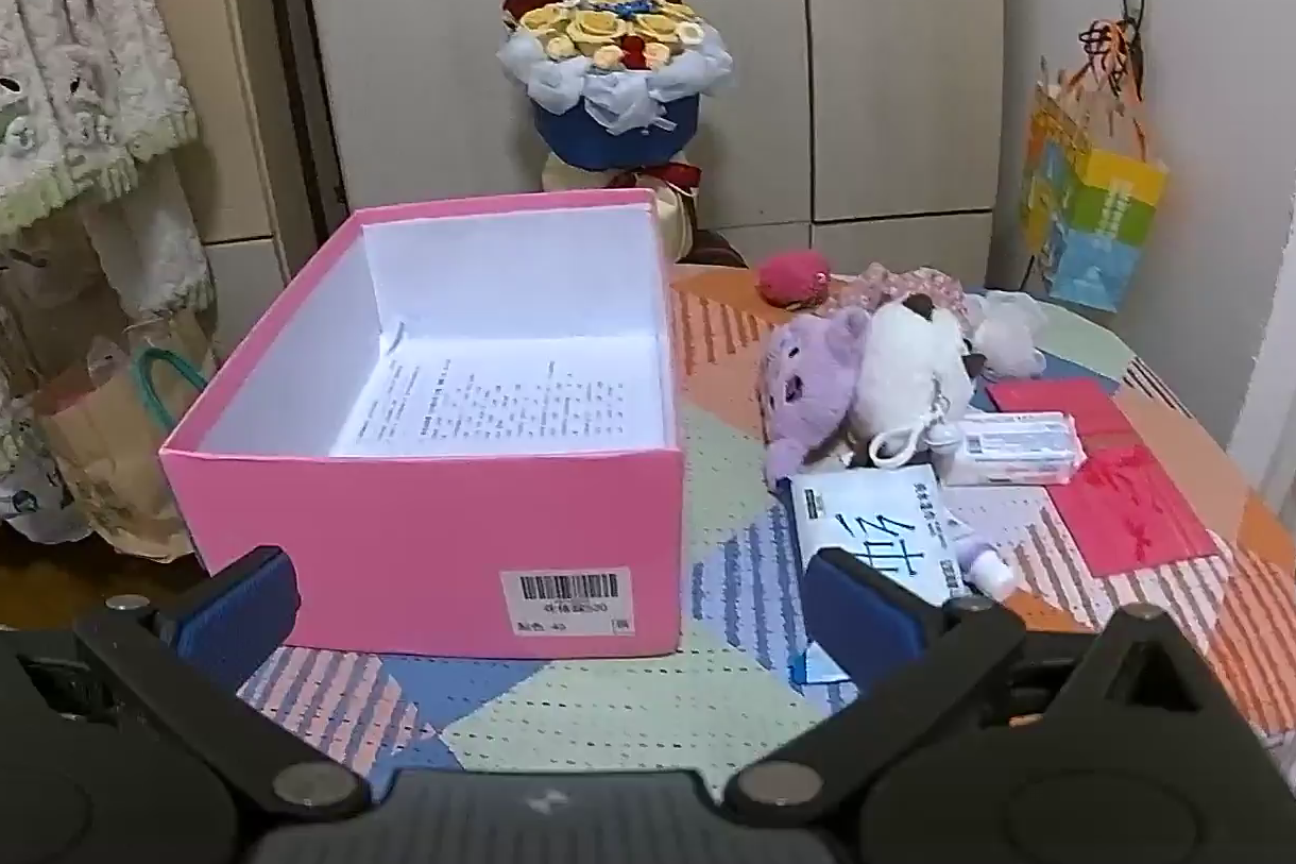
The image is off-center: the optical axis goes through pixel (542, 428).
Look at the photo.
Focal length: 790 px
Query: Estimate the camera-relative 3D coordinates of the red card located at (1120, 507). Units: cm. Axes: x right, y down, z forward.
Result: (31.4, 7.6, 34.0)
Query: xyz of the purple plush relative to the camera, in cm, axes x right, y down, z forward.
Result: (14.2, -0.5, 39.6)
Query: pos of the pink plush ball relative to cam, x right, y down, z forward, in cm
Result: (19.8, -7.0, 58.8)
